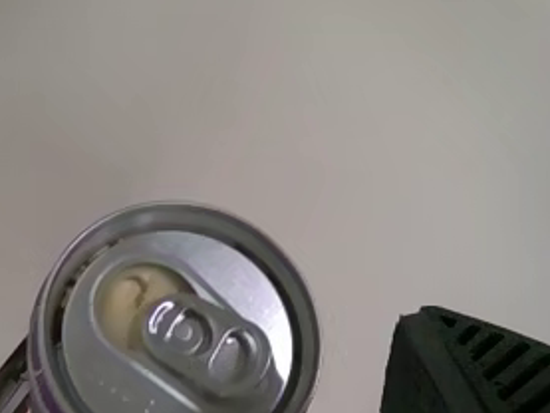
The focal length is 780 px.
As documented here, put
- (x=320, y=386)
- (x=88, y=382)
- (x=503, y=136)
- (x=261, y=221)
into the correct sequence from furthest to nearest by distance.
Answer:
(x=503, y=136)
(x=261, y=221)
(x=320, y=386)
(x=88, y=382)

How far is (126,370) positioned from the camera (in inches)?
5.61

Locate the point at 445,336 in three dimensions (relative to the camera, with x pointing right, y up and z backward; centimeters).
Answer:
(2.3, -1.8, -11.1)

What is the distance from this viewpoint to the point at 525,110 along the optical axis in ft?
1.336

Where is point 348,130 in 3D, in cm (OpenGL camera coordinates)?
(3.3, 3.5, -37.2)

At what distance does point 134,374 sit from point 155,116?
219 millimetres

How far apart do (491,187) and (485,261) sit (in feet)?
0.129

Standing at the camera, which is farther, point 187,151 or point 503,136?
point 503,136

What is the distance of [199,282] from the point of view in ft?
0.500

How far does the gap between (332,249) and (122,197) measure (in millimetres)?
93

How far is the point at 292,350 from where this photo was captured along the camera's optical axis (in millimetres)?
154

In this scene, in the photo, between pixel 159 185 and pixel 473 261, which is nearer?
pixel 159 185

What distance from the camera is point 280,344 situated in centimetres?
15.3

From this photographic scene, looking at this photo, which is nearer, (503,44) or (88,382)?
(88,382)

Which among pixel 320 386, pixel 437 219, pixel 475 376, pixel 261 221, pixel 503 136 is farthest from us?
pixel 503 136

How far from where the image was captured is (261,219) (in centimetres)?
33.7

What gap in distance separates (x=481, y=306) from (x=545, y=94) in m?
0.129

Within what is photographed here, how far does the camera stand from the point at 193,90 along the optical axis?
0.359m

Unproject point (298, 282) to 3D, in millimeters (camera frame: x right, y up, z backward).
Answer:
(4, -16, -160)

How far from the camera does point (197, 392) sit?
0.145 meters

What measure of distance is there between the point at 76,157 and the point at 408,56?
176 mm

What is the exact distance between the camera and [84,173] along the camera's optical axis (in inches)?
12.76
